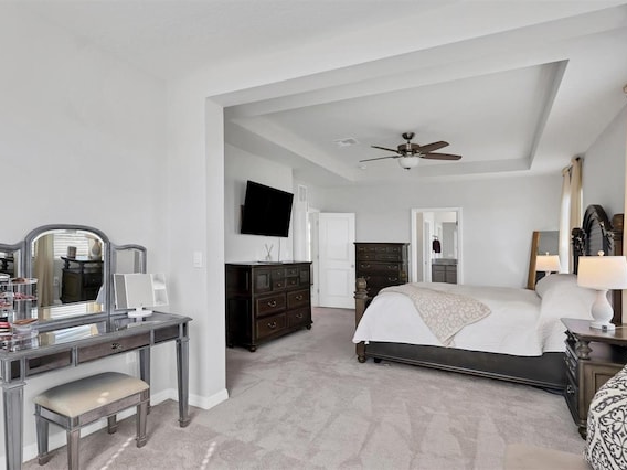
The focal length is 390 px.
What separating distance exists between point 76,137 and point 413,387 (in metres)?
3.27

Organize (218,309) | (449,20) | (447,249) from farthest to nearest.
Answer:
(447,249), (218,309), (449,20)

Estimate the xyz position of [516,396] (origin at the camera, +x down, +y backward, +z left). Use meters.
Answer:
(1.35, -3.28, -1.69)

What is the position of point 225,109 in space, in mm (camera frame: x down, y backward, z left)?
(-1160, -3643, 812)

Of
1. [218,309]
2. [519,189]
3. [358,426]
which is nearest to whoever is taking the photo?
[358,426]

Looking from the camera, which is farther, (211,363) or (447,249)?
(447,249)

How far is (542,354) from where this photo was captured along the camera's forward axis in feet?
11.1

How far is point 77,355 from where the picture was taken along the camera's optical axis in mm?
2117

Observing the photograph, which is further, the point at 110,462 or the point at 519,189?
the point at 519,189

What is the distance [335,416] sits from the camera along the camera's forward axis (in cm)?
288

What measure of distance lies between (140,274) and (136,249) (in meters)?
0.25

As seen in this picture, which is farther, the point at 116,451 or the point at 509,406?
the point at 509,406

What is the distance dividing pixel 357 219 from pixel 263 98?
519 centimetres

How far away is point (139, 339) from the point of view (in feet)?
8.06

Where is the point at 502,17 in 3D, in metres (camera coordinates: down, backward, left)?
(-1.18, -2.12, -1.02)

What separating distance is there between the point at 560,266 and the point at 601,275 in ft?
11.2

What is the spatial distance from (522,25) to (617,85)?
1.50m

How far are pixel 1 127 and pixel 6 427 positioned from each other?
1579 millimetres

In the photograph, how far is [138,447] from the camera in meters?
2.44

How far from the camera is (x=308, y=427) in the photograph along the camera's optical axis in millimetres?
2709

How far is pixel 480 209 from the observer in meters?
7.12

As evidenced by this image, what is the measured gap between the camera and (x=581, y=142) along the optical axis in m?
4.50

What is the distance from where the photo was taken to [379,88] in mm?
3195
